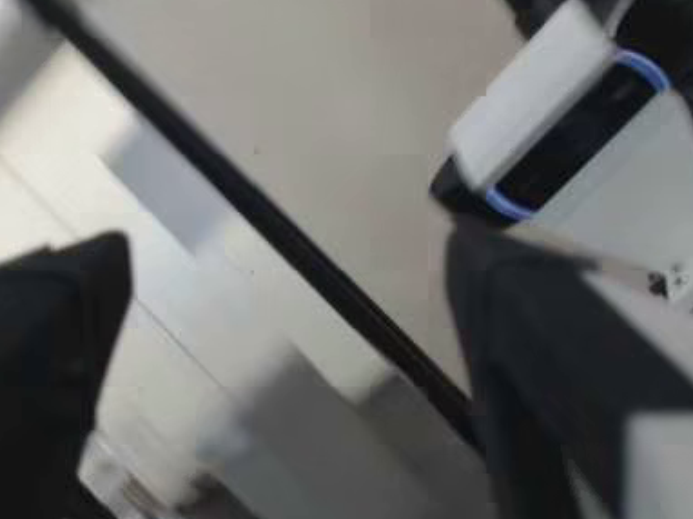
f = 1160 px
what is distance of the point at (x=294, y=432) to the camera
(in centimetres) 209.5 centimetres.
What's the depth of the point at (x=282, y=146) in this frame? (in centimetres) 174.7 centimetres.
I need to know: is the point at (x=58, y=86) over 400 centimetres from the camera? Nope.
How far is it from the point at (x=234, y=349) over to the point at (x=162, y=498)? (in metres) 0.334 metres.
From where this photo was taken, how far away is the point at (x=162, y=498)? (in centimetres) 216.6 centimetres.
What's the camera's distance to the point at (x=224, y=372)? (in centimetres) 209.9 centimetres.
